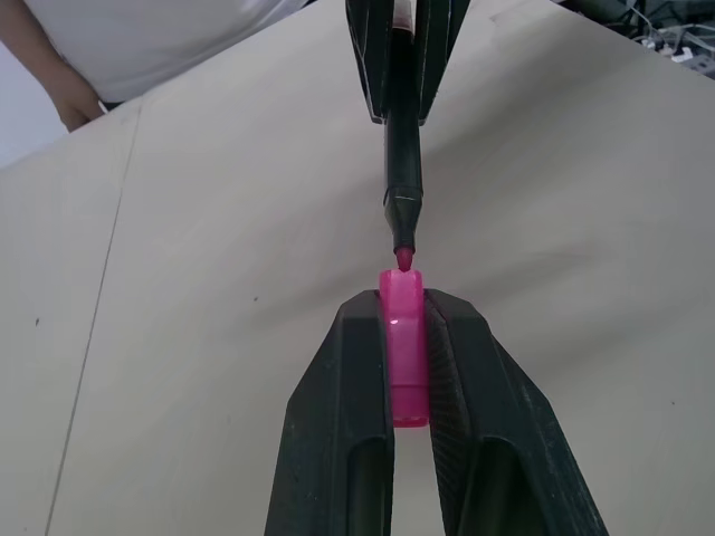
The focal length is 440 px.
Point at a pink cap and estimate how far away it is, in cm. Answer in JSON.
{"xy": [402, 352], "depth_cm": 8.7}
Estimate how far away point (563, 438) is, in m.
0.061
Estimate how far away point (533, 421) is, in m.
0.062
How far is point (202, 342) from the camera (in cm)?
23.7
